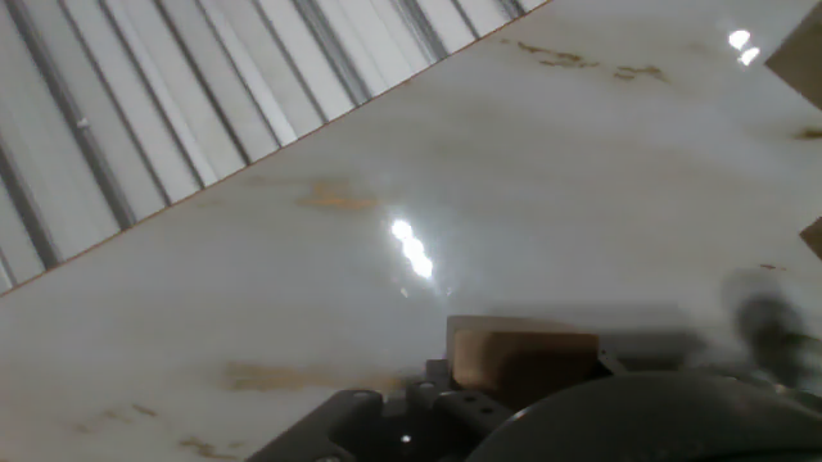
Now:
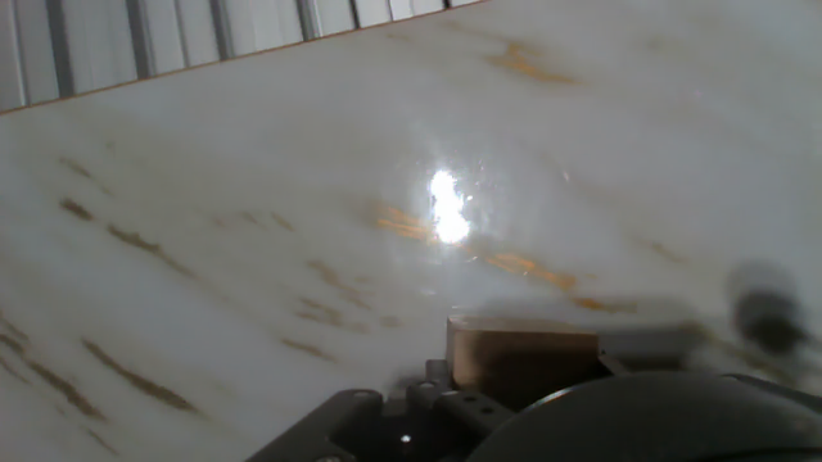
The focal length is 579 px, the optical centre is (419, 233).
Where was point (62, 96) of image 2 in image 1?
out of view
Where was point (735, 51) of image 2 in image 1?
[506, 142]
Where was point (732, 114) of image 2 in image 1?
[521, 199]
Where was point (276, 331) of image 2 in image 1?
out of view
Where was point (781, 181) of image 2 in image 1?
[582, 246]
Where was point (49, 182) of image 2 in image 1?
out of view
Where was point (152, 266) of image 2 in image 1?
out of view
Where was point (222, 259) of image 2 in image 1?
out of view
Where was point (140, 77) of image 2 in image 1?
out of view
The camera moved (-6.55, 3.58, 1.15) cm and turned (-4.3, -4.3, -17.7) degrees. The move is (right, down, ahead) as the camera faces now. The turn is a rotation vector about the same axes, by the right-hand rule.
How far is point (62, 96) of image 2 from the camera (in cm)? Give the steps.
Same point in image 1: out of view, so can't triangulate
Depth by eye ~ 30.4 cm
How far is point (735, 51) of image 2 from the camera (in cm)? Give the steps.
Same point in image 1: (506, 142)
Lens distortion: small
Without the rotation = (506, 142) rotated by (4.3, 4.3, 17.7) degrees = (583, 134)
Disparity in x = 583 - 735 = -152 px
Pixels from centre = 583 - 419 = 164 px
Depth = (focal length * move right - pixels from centre * move ahead) / disparity = (579 * (-6.55) - 164 * 1.15) / (-152) = (-3792.45 - 188.6) / (-152) = -3981.05 / (-152) = 26.2 cm
